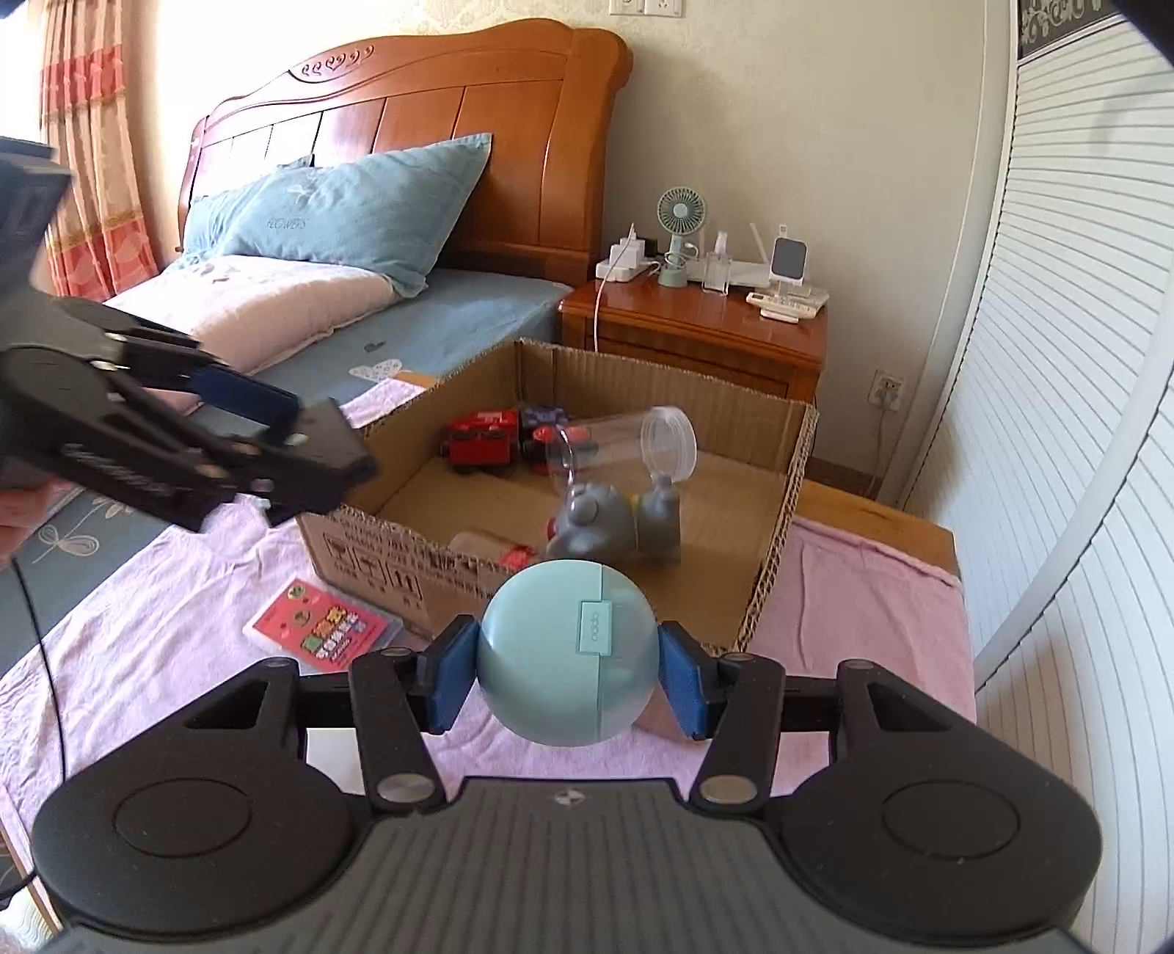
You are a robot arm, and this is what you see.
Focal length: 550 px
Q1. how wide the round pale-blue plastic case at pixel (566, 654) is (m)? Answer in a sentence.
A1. The physical width of the round pale-blue plastic case at pixel (566, 654) comes out to 0.04 meters.

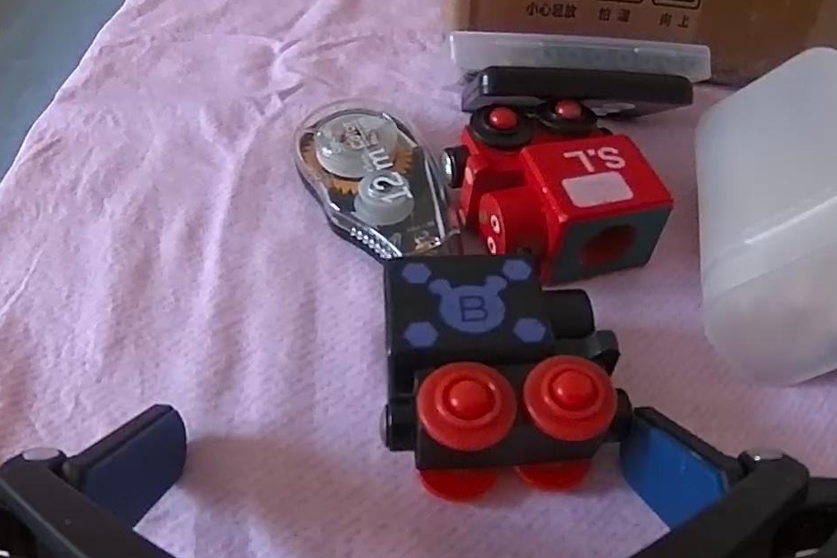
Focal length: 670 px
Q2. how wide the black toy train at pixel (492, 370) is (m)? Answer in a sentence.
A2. The physical width of the black toy train at pixel (492, 370) comes out to 0.05 meters.

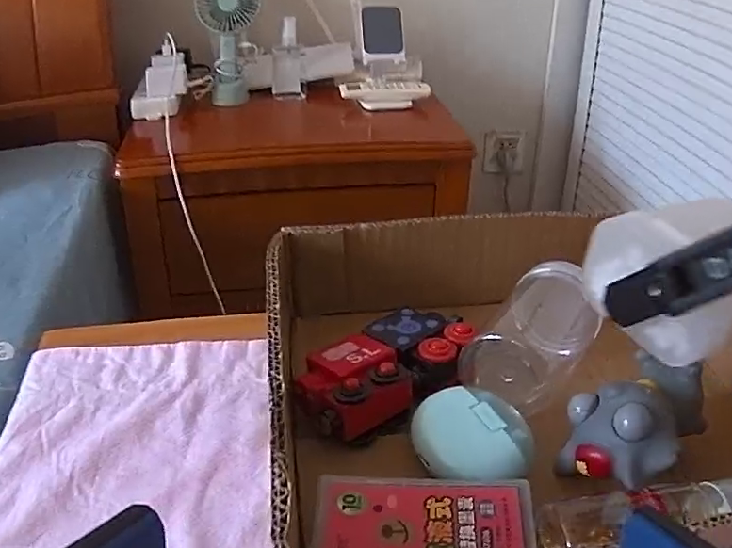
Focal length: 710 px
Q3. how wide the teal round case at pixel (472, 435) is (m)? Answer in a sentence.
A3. The physical width of the teal round case at pixel (472, 435) comes out to 0.05 meters.

